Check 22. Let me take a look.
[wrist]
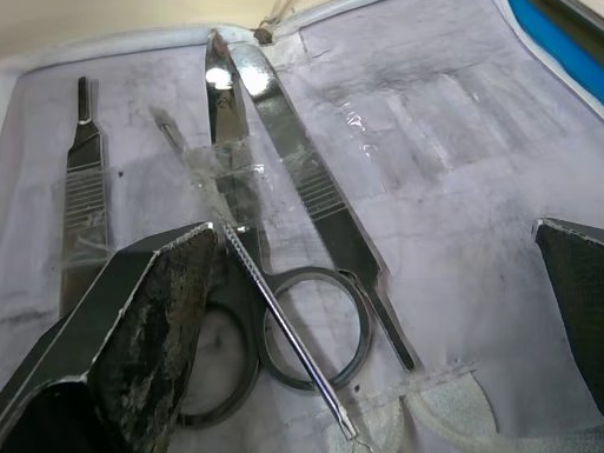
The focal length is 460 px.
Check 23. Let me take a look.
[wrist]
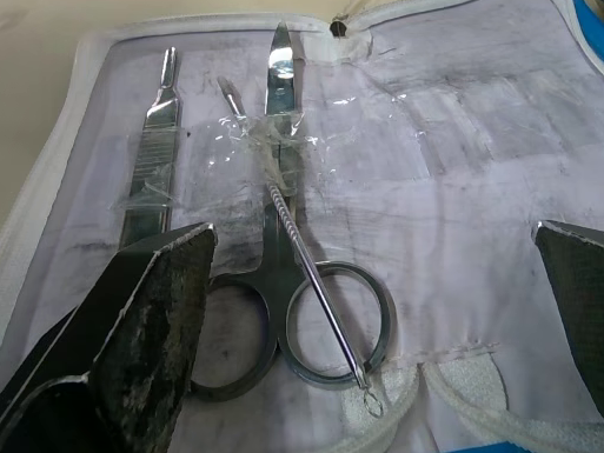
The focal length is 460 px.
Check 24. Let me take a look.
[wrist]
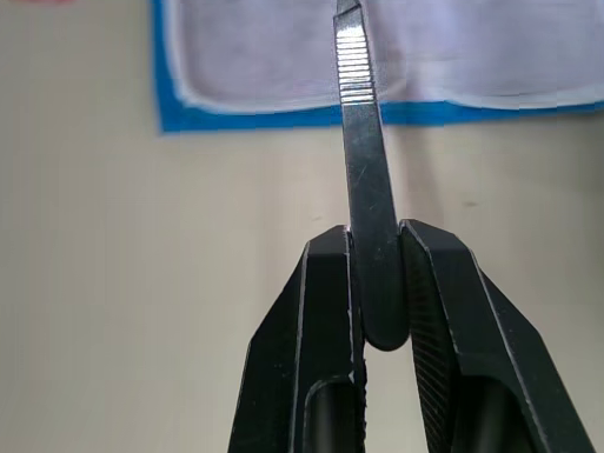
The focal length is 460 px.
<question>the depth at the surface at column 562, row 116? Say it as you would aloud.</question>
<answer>eighteen centimetres</answer>
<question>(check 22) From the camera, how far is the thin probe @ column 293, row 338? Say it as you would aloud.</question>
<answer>nine centimetres</answer>
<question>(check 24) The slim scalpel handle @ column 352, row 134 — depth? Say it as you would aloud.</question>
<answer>ten centimetres</answer>
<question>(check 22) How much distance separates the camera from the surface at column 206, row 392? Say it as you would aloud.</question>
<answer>nine centimetres</answer>
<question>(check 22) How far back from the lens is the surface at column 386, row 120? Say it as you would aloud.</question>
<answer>twelve centimetres</answer>
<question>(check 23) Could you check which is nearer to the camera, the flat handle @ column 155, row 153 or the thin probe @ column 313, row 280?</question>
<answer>the thin probe</answer>
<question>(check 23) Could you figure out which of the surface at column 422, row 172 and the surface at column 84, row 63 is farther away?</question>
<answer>the surface at column 84, row 63</answer>
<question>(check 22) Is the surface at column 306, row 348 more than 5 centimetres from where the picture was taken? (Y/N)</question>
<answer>Y</answer>
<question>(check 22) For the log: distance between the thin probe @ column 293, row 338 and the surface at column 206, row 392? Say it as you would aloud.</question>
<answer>two centimetres</answer>
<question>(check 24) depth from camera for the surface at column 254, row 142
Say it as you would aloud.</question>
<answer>sixteen centimetres</answer>
